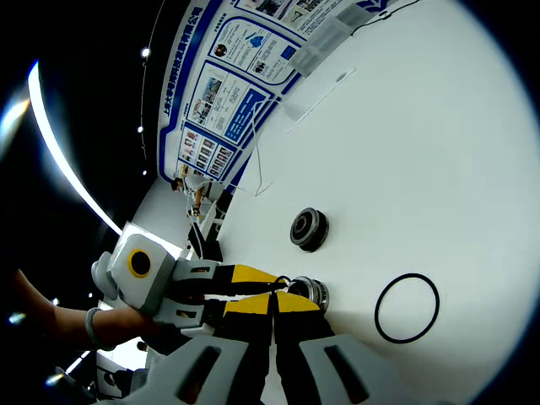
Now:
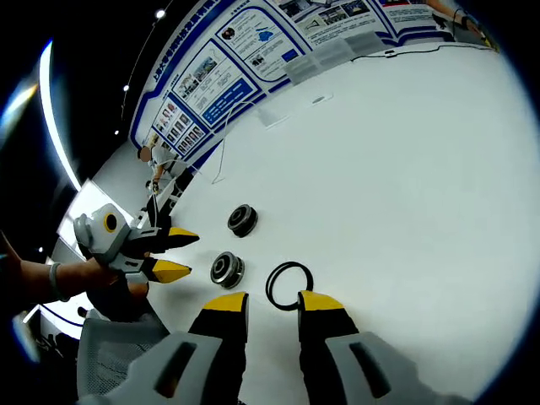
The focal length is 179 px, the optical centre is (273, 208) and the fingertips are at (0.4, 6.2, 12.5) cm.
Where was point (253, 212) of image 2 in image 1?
[322, 216]
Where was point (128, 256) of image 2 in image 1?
[179, 301]
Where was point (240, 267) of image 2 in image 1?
[322, 292]
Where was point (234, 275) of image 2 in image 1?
[320, 306]
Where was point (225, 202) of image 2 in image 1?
[280, 212]
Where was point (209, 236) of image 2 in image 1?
[272, 259]
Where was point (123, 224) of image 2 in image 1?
[161, 260]
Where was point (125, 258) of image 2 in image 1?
[175, 305]
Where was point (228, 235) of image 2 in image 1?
[295, 253]
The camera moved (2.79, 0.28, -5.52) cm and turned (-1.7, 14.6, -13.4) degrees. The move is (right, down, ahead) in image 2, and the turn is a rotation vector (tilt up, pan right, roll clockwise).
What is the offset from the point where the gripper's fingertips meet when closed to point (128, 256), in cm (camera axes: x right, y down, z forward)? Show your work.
In image 1: (179, 301)
Lens distortion: too large to triangulate
Depth by eye ≈ 19.9 cm
Right of the camera ≈ -22.0 cm
Down from the camera ≈ 7.2 cm
From the fingertips = (right, down, depth) - fingertips = (-22.0, 7.2, 19.9) - (0.4, 6.2, 12.5) = (-22.4, 1.0, 7.4) cm
Is that point where the fingertips would close? no
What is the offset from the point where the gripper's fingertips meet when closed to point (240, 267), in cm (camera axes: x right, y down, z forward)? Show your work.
In image 1: (322, 292)
Lens distortion: too large to triangulate
Depth by eye ≈ 19.1 cm
Right of the camera ≈ -3.7 cm
Down from the camera ≈ 6.6 cm
From the fingertips = (right, down, depth) - fingertips = (-3.7, 6.6, 19.1) - (0.4, 6.2, 12.5) = (-4.1, 0.4, 6.6) cm
Is that point where the fingertips would close? no
